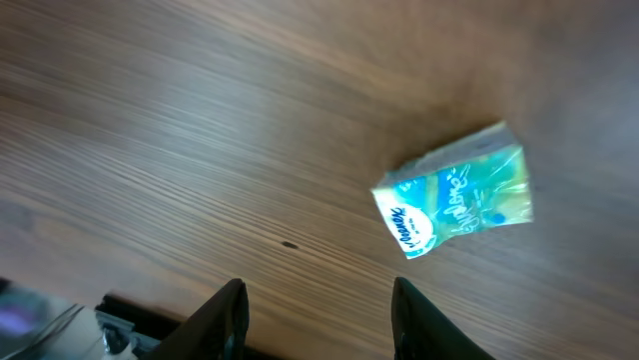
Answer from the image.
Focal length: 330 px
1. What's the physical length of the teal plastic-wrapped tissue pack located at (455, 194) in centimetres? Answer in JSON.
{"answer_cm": 7.1}
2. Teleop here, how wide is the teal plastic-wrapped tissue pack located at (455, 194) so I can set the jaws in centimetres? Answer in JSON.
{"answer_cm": 4.7}
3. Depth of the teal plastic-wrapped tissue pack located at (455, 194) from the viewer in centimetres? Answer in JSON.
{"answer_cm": 15.9}
